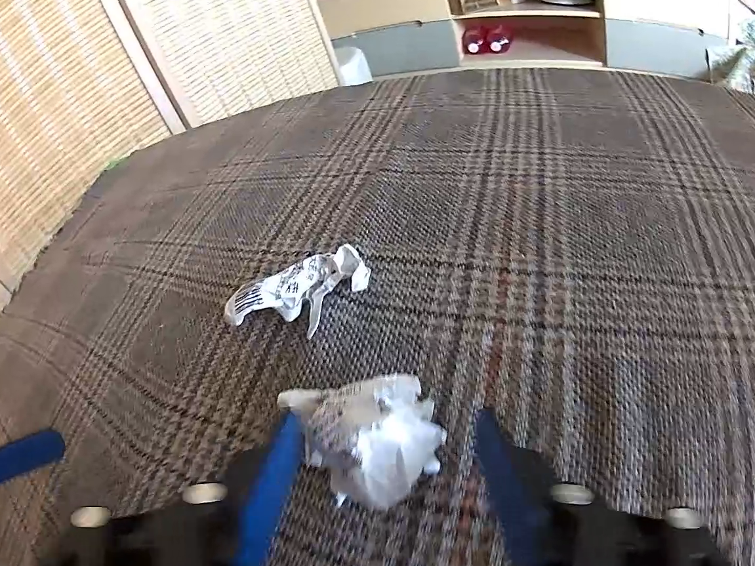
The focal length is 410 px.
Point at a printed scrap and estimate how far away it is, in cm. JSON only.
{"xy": [296, 290], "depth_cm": 17.2}
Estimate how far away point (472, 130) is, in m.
0.261
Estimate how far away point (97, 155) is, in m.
0.536
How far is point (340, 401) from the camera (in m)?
0.115
